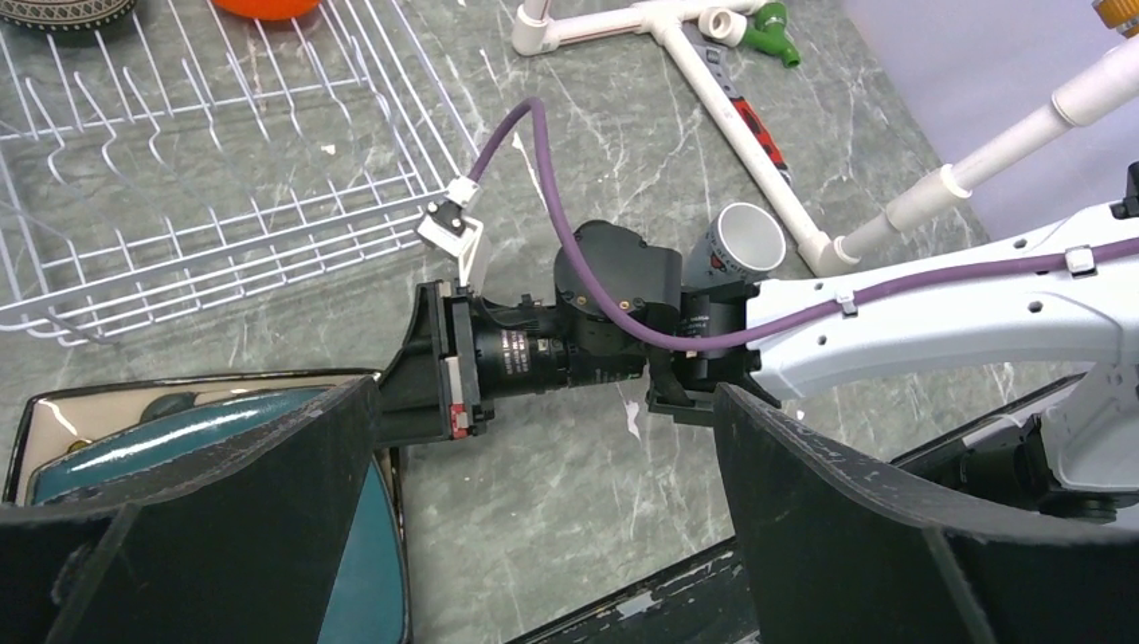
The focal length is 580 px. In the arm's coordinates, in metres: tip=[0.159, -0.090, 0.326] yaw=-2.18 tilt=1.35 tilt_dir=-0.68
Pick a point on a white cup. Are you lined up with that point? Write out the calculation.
White cup: pixel (738, 254)
Spot straight below the gripper: (423, 529)
Error right in the picture ~ 0.235 m
Error up in the picture ~ 0.232 m
Picture right, in the arm's axes = (cos(yaw), sin(yaw)) = (cos(-2.18), sin(-2.18)) = (-0.572, -0.820)
Picture up, in the arm's axes = (-sin(yaw), cos(yaw)) = (0.820, -0.572)
Move = error right * picture right + error up * picture up = 0.235 * (-0.572, -0.820) + 0.232 * (0.820, -0.572) = (0.056, -0.325) m
Goal = tip + move = (0.159, -0.090) + (0.056, -0.325) = (0.215, -0.415) m
Length of the move = sqrt(0.056**2 + (-0.325)**2) = 0.330 m
Lined up (within 0.02 m)? 0.330 >= 0.02, so no
